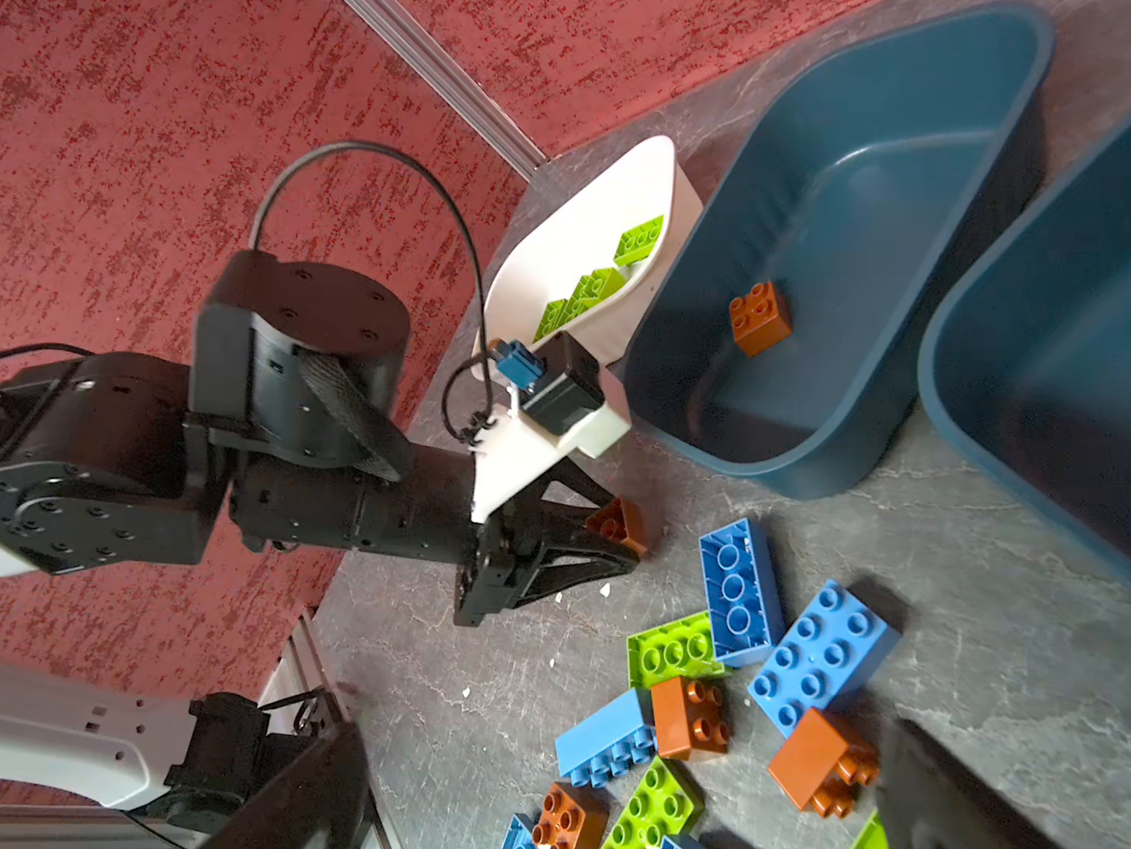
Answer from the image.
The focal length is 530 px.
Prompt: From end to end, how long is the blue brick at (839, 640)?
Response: 2.4 inches.

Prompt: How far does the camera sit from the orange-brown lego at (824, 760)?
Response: 8.0 inches.

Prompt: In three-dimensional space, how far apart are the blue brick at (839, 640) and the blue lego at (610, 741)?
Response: 5.0 inches.

